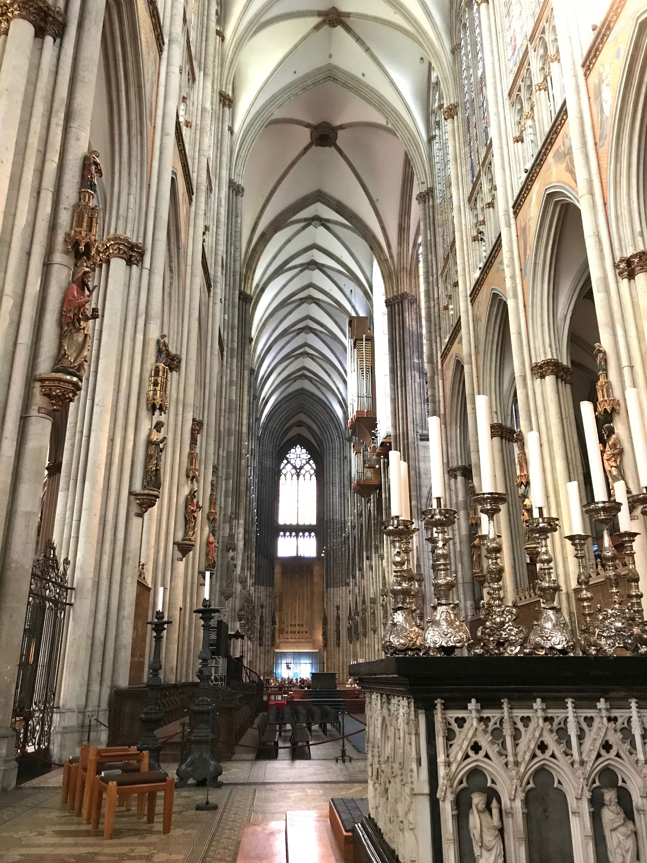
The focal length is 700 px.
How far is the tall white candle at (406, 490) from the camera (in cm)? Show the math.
Edges: (404, 461), (406, 519)
Actual size ~ 29.3 cm
Size in pixels = sqrt((406 - 404)**2 + (519 - 461)**2) = 58 px
Distance = focal length * actual size / size in pixels = 700 * 29.3 / 58 = 353.6 cm
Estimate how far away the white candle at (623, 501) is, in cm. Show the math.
Edges: (619, 480), (625, 531)
Actual size ~ 33.5 cm
Size in pixels = sqrt((625 - 619)**2 + (531 - 480)**2) = 51 px
Distance = focal length * actual size / size in pixels = 700 * 33.5 / 51 = 459.8 cm
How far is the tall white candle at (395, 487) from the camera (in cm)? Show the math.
Edges: (394, 450), (396, 516)
Actual size ~ 33.7 cm
Size in pixels = sqrt((396 - 394)**2 + (516 - 450)**2) = 66 px
Distance = focal length * actual size / size in pixels = 700 * 33.7 / 66 = 357.4 cm
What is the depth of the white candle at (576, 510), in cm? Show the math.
Edges: (572, 481), (578, 534)
Actual size ~ 31.5 cm
Size in pixels = sqrt((578 - 572)**2 + (534 - 481)**2) = 53 px
Distance = focal length * actual size / size in pixels = 700 * 31.5 / 53 = 416.0 cm
